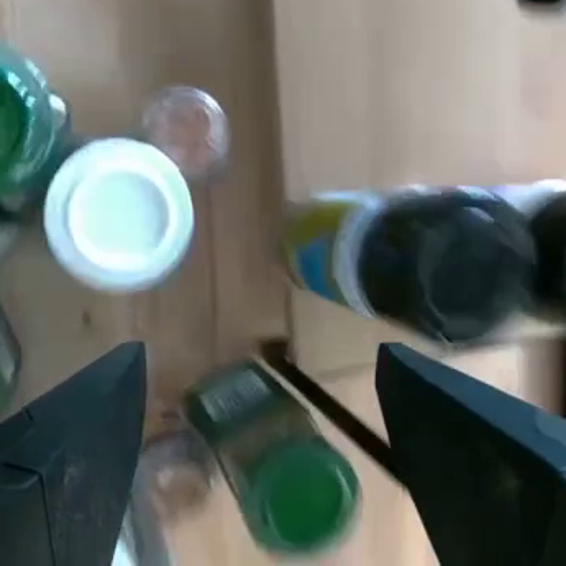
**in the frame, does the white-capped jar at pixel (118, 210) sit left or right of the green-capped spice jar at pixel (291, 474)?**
Left

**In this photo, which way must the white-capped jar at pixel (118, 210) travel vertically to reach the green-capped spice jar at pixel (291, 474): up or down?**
Down

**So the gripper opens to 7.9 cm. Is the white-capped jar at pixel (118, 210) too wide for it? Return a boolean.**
False

